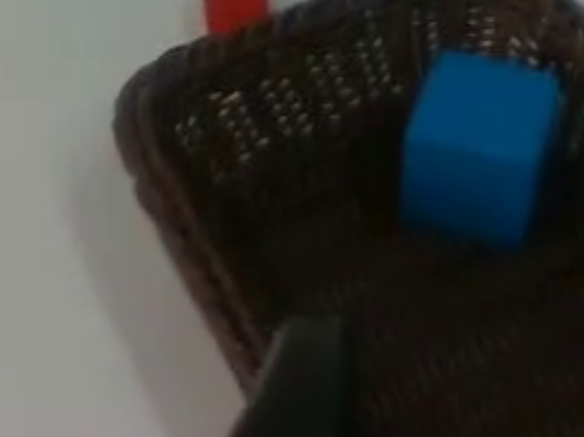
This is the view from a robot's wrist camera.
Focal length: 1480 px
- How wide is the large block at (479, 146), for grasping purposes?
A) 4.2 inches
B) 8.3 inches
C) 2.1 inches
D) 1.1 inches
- C
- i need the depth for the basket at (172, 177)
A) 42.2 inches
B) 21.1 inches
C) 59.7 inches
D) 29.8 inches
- B
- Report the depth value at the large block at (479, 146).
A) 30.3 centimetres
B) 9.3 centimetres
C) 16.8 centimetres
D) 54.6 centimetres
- D
